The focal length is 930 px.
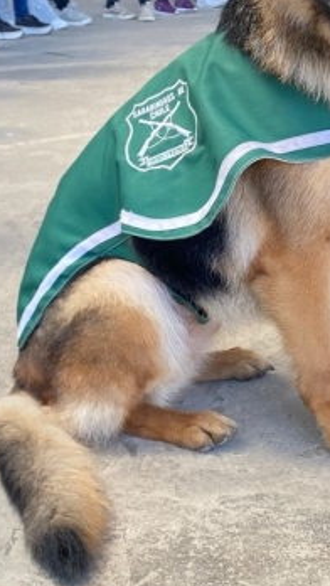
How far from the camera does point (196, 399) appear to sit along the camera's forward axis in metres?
2.49

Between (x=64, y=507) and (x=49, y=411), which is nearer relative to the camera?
(x=64, y=507)

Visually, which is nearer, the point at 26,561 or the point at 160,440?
the point at 26,561

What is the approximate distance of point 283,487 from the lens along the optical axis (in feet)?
6.78

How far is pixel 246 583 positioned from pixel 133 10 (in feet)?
27.8

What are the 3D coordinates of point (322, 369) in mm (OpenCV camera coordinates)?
(357, 173, 2108)

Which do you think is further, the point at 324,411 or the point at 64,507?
the point at 324,411

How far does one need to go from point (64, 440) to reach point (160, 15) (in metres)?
7.65

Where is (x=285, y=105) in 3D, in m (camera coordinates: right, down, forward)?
(0.26, -0.41, 2.02)

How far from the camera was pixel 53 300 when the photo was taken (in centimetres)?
222

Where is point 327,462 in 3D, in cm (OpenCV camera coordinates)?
(38, 39, 215)

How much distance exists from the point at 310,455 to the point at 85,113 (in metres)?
3.61

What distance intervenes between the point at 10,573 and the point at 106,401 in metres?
0.45

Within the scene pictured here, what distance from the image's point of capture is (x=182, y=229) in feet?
6.70

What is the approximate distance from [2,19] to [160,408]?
7.17 metres

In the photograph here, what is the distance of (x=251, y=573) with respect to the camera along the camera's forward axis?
1.80 meters

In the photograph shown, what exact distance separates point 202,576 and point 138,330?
1.86 ft

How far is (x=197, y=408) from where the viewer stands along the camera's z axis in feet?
8.03

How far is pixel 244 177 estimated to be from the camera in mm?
2092

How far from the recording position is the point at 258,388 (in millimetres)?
2538

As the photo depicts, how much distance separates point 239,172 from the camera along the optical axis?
78.8 inches
